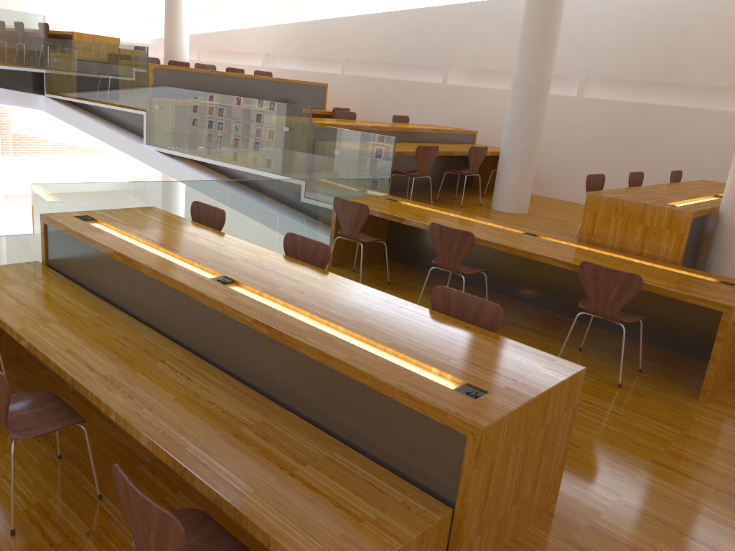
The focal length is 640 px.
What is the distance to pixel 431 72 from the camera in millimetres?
10204

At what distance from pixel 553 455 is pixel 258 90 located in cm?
812

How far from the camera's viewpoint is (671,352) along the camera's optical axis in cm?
450

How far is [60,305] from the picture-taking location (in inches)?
131

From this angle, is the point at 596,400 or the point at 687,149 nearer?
the point at 596,400

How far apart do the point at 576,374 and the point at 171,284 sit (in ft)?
6.04

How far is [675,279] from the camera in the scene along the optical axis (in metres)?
4.03

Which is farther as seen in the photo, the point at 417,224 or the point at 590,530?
the point at 417,224

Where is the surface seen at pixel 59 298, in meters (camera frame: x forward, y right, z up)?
(3.43, -1.66, -0.12)

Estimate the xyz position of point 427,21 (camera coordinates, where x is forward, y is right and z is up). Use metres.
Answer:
(9.86, 0.93, 3.94)

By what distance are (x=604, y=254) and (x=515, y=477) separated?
2.73 metres

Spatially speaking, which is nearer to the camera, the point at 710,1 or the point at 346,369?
the point at 346,369

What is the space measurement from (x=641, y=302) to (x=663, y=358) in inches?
17.8

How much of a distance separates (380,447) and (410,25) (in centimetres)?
909

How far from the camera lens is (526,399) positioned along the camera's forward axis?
214 cm

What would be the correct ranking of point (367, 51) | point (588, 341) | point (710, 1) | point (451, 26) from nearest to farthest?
point (588, 341)
point (710, 1)
point (451, 26)
point (367, 51)

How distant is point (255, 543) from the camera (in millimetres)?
2653

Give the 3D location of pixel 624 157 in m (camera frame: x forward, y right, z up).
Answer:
(8.17, 3.29, 1.52)

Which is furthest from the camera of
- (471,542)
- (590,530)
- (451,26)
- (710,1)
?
(451,26)

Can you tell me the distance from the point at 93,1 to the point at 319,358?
14.8 m

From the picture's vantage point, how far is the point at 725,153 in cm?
740

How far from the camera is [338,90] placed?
1129cm

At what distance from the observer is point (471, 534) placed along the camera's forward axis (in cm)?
207
